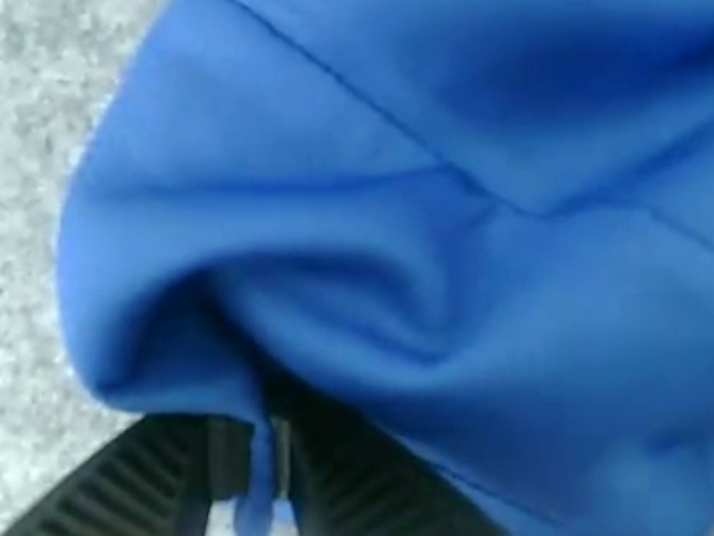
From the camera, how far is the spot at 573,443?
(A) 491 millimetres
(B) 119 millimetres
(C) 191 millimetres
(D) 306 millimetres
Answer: (B)
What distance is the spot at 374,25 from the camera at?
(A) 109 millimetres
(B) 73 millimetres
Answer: (A)
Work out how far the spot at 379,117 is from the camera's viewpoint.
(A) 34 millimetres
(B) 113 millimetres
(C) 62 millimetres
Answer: (B)
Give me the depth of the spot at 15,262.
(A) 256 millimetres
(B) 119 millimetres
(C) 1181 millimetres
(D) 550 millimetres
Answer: (B)
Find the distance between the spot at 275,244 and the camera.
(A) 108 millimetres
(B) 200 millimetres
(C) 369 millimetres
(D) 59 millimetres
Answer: (A)
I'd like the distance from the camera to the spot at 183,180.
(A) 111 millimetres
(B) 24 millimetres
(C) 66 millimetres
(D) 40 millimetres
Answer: (A)
